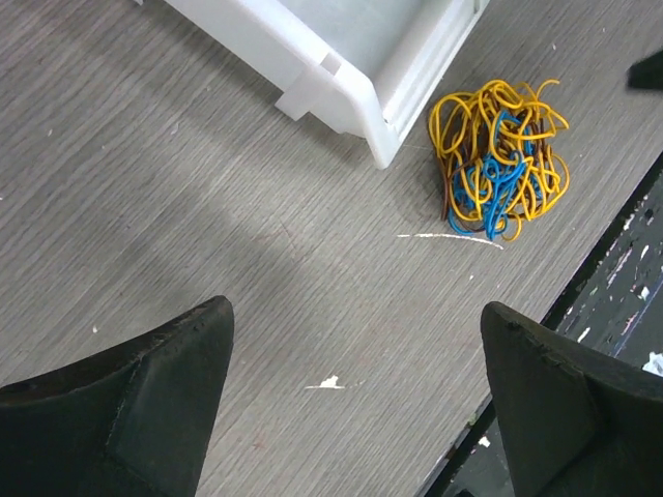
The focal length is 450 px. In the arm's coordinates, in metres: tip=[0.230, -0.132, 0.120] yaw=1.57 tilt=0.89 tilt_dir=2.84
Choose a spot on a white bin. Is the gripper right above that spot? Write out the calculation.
White bin: at (382, 41)
Going straight down, the gripper lands at: (290, 275)
Gap right in the image ≈ 0.052 m
Gap up in the image ≈ 0.135 m
Image right, in the arm's axes = (cos(yaw), sin(yaw)) = (cos(1.57), sin(1.57)) = (0.001, 1.000)
Image up, in the arm's axes = (-sin(yaw), cos(yaw)) = (-1.000, 0.001)
Move = gap right · image right + gap up · image up = 0.052 · (0.001, 1.000) + 0.135 · (-1.000, 0.001) = (-0.135, 0.052) m
Goal = tip + move = (0.230, -0.132) + (-0.135, 0.052) = (0.095, -0.080) m
Distance to move = √((-0.135)² + 0.052²) = 0.145 m
Lined up (within 0.02 m)? 0.145 ≥ 0.02, so no
